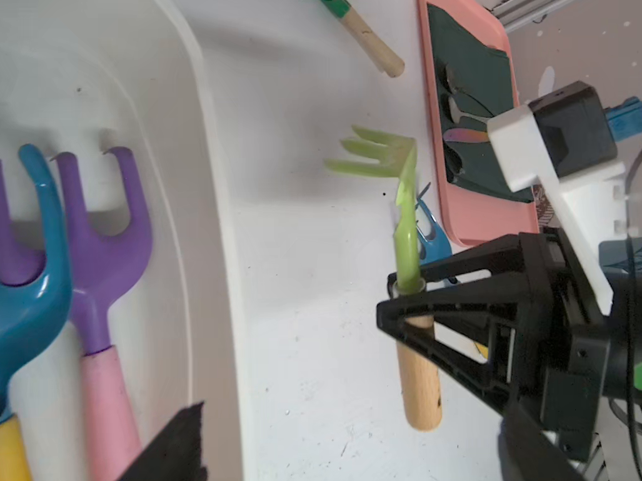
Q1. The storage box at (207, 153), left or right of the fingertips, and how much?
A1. 75mm to the left

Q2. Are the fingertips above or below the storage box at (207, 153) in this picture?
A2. below

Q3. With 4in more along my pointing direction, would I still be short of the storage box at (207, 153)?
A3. yes

